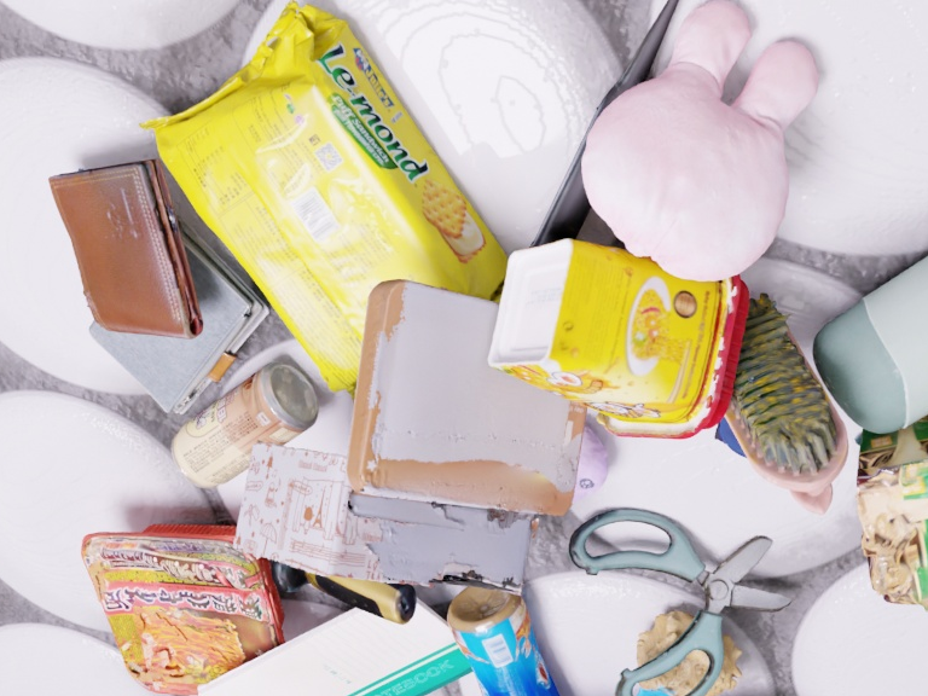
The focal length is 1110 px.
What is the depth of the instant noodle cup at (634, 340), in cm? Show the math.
Edges: (498, 308), (737, 366)
Real span across the line of sight ~ 15.1 cm
Span in pixels = sqrt((737 - 498)**2 + (366 - 308)**2) = 246 px
Depth = focal length * real span / span in pixels = 1110 * 15.1 / 246 = 68.1 cm
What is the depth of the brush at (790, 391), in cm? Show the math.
Edges: (763, 294), (818, 513)
Real span across the line of sight ~ 14.1 cm
Span in pixels = sqrt((818 - 763)**2 + (513 - 294)**2) = 226 px
Depth = focal length * real span / span in pixels = 1110 * 14.1 / 226 = 69.3 cm
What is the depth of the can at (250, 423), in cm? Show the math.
Edges: (181, 472), (311, 381)
Real span across the line of sight ~ 12.4 cm
Span in pixels = sqrt((311 - 181)**2 + (472 - 381)**2) = 159 px
Depth = focal length * real span / span in pixels = 1110 * 12.4 / 159 = 86.6 cm
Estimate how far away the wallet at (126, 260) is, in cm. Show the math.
Edges: (103, 167), (155, 335)
Real span across the line of sight ~ 12.3 cm
Span in pixels = sqrt((155 - 103)**2 + (335 - 167)**2) = 176 px
Depth = focal length * real span / span in pixels = 1110 * 12.3 / 176 = 77.6 cm
